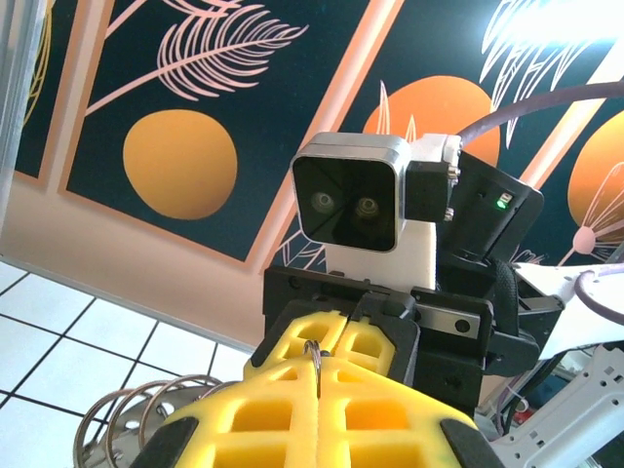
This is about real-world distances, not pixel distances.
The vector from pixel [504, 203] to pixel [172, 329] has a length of 543 millimeters.
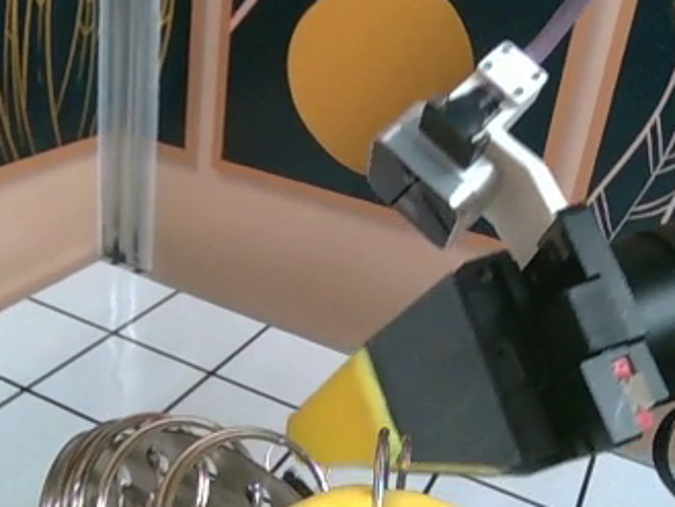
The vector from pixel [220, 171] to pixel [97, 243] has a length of 163 millimeters.
